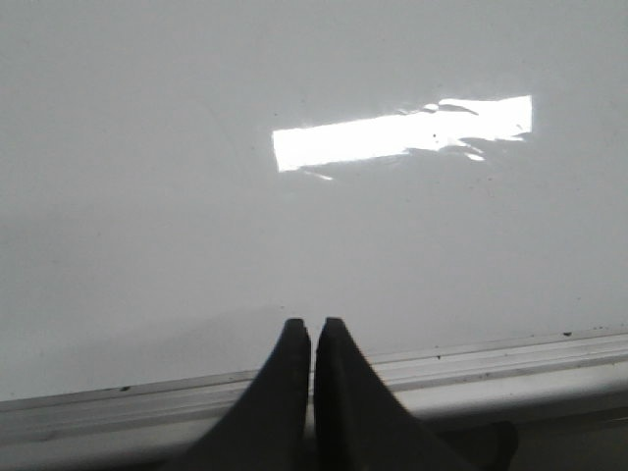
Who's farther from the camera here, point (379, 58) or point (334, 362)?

Point (379, 58).

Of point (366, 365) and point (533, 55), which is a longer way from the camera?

Point (533, 55).

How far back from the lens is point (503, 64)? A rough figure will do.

26 centimeters.

